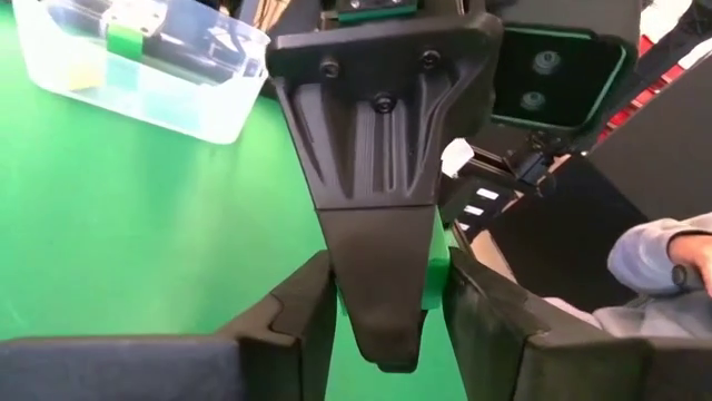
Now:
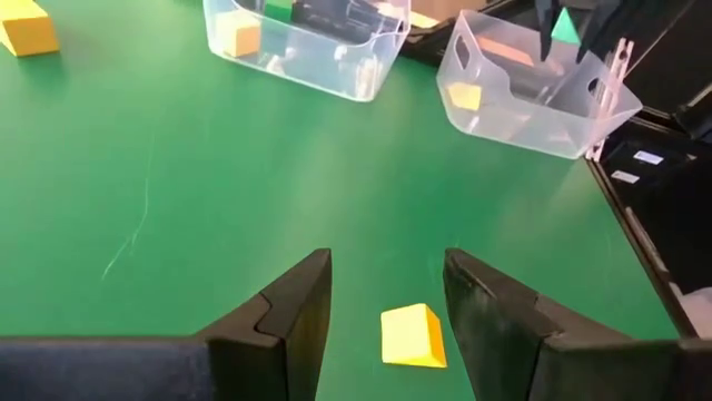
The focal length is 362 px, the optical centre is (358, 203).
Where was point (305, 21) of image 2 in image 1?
[163, 56]
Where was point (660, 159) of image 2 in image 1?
[496, 195]
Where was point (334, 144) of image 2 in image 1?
[188, 189]
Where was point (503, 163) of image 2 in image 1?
hidden
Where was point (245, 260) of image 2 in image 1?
[59, 332]
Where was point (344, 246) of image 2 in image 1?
[192, 302]
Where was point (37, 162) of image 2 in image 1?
out of view
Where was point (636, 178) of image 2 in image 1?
[481, 211]
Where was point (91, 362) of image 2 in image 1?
on the gripper
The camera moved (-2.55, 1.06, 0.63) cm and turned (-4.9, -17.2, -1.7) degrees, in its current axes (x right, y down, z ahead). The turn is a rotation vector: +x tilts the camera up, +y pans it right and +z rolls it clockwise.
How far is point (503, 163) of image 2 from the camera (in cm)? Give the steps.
Same point in image 1: hidden, so can't triangulate
Estimated depth ≈ 38.2 cm
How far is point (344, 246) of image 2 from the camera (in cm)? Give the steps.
Same point in image 1: (192, 302)
Lens distortion: small
With the camera's turn undone = (192, 302) rotated by (4.9, 17.2, 1.7) degrees = (310, 260)
Parallax in x = 310 - 344 = -34 px
Pixels from centre = 310 - 358 = -48 px
Depth = (focal length · move right - pixels from centre · move ahead) / parallax = (362 · (-2.55) - (-48) · 0.63) / (-34) = (-923.1 - (-30.24)) / (-34) = -892.86 / (-34) = 26.3 cm
